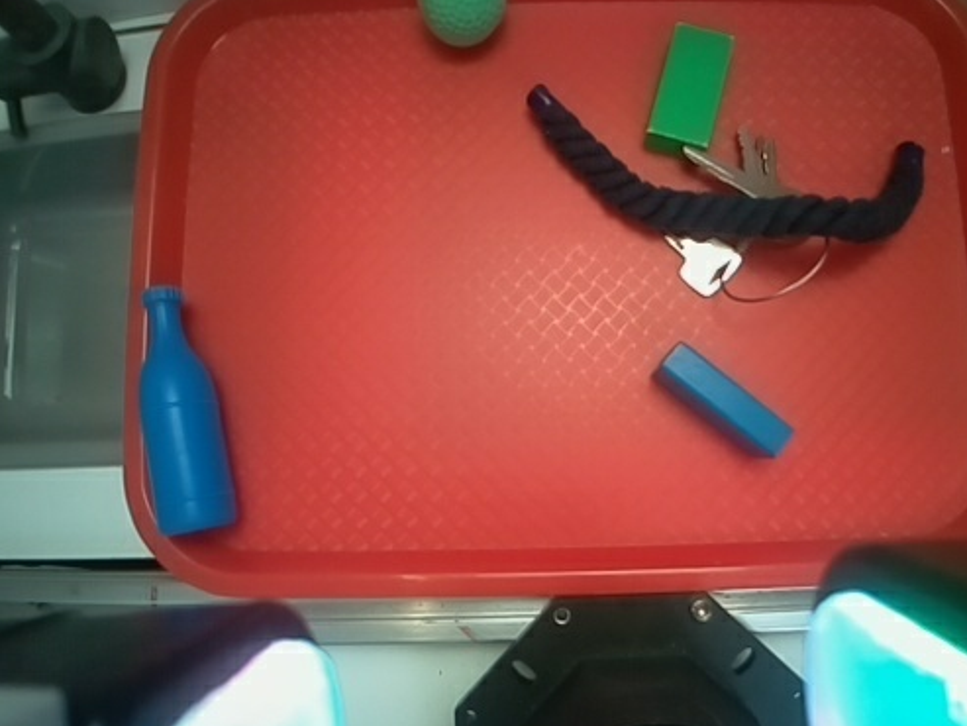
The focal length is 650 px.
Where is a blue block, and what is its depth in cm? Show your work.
Pixel: (724, 401)
Edge pixels: (665, 357), (781, 448)
Size in the image = √((781 − 665)² + (448 − 357)²) = 147 px
Real size ≈ 6.5 cm
Distance = focal length × real size ÷ size in the image = 650 × 6.5 ÷ 147 = 28.7 cm
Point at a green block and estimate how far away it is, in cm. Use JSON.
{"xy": [691, 87], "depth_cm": 30.6}
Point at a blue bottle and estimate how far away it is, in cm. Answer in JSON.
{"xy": [187, 438], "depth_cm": 27.3}
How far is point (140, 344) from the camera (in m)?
0.286
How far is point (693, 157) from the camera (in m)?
0.306
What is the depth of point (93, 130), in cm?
31.6
